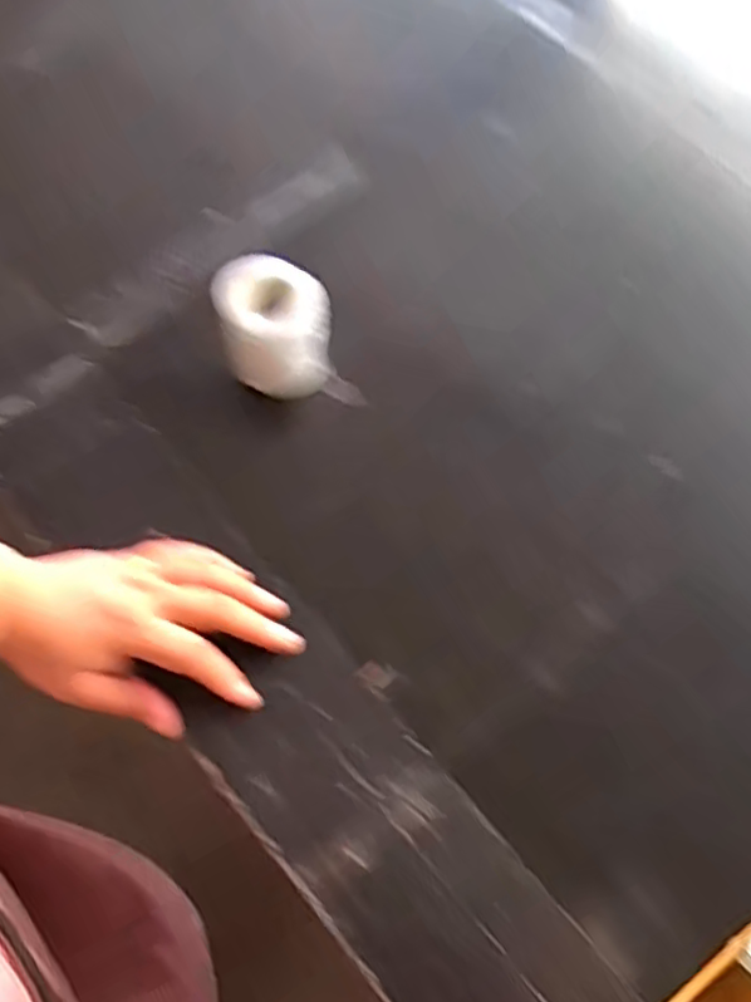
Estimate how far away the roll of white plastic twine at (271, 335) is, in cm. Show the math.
Edges: (271, 254), (271, 398)
Physical size ≈ 9.7 cm
Size in the image = 398 - 254 = 144 px
Focal length ≈ 790 px
Depth = focal length · physical size / size in the image = 790 · 9.7 / 144 = 53.2 cm
